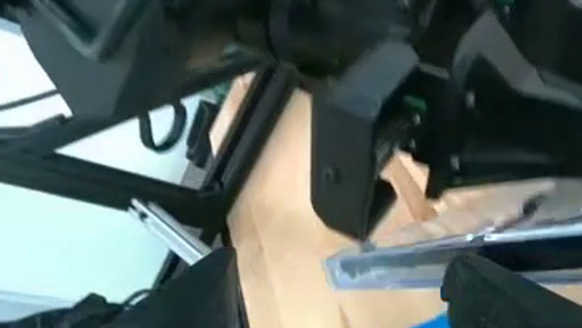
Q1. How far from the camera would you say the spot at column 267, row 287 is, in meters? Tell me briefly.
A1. Roughly 0.422 metres from the viewpoint.

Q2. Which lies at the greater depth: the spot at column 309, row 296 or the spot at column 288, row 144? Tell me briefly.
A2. The spot at column 288, row 144, it's more distant.

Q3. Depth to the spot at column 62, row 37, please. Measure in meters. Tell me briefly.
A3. 0.162 metres or so.

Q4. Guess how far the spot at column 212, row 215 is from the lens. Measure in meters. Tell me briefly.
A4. About 0.561 metres.

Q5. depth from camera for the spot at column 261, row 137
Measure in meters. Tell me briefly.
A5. That's 0.521 metres.

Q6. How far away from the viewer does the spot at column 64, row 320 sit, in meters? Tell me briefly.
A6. Approximately 0.670 metres.

